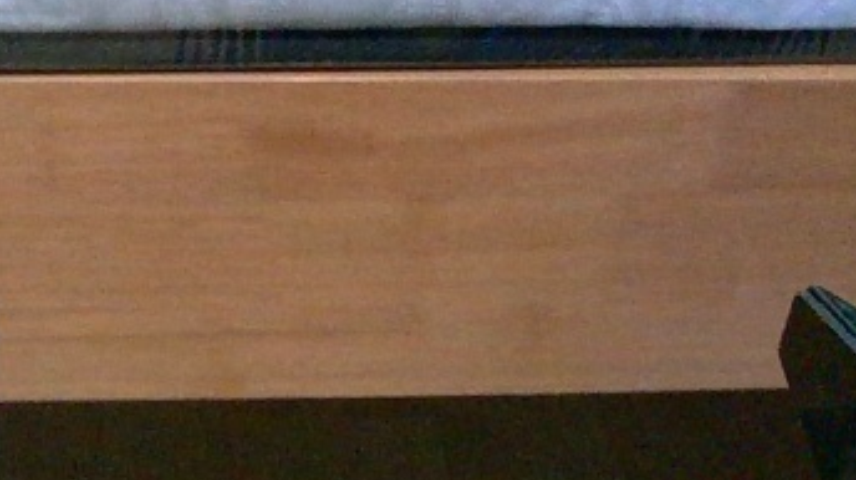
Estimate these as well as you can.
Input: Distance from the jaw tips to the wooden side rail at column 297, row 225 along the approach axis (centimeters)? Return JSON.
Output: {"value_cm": 22.3}
